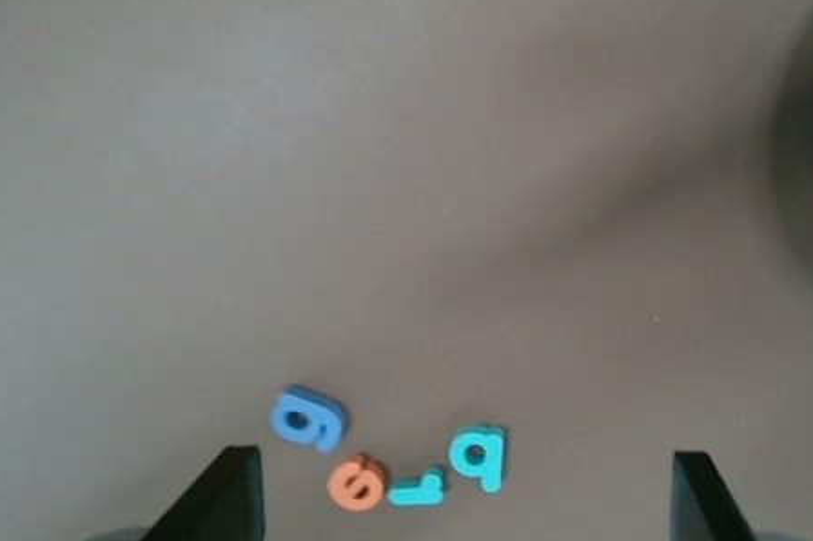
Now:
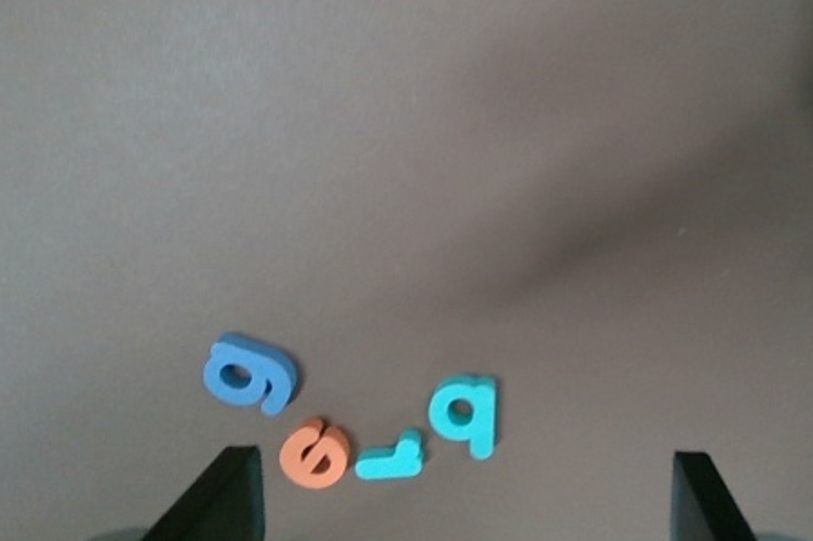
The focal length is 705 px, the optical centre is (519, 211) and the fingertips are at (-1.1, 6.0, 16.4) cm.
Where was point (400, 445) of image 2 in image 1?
[425, 478]
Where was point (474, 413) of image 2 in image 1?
[486, 456]
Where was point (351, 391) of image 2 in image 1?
[386, 433]
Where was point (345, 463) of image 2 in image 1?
[381, 491]
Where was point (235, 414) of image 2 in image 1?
[293, 449]
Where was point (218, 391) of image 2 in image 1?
[282, 430]
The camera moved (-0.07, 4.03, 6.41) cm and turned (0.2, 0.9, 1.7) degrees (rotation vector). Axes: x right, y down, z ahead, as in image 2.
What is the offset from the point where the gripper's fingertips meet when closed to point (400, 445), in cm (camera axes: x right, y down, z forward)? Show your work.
Same point in image 1: (425, 478)
Lens distortion: small
With the camera's turn undone = (425, 478) rotated by (-0.2, -0.9, -1.7) degrees = (422, 484)
Parallax in y = 484 - 445 = 39 px
Pixels from centre = 484 - 211 = 273 px
Depth = (focal length × move down - pixels from centre × move ahead) / parallax = (705 × 4.03 - 273 × 6.41) / 39 = (2841.15 - 1749.93) / 39 = 1091.22 / 39 = 28.0 cm
Right of the camera = (x - centre x) × depth / focal length = (400 - 519) × 28.0 / 705 = -4.7 cm
Down from the camera = (y - centre y) × depth / focal length = (445 - 211) × 28.0 / 705 = 9.3 cm
From the fingertips = (right, down, depth) - fingertips = (-4.7, 9.3, 28.0) - (-1.1, 6.0, 16.4) = (-3.6, 3.3, 11.6) cm
Would closing now pinch that exact spot? no
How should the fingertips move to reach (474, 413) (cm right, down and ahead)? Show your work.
Same point in image 1: (486, 456)
Lens distortion: small
With the camera's turn undone = (486, 456) rotated by (-0.2, -0.9, -1.7) degrees = (482, 460)
Parallax in y = 460 - 413 = 47 px
Pixels from centre = 460 - 211 = 249 px
Depth = (focal length × move down - pixels from centre × move ahead) / parallax = (705 × 4.03 - 249 × 6.41) / 47 = (2841.15 - 1596.09) / 47 = 1245.06 / 47 = 26.5 cm
Right of the camera = (x - centre x) × depth / focal length = (474 - 519) × 26.5 / 705 = -1.7 cm
Down from the camera = (y - centre y) × depth / focal length = (413 - 211) × 26.5 / 705 = 7.6 cm
From the fingertips = (right, down, depth) - fingertips = (-1.7, 7.6, 26.5) - (-1.1, 6.0, 16.4) = (-0.6, 1.6, 10.1) cm
Would closing now pinch that exact spot? no
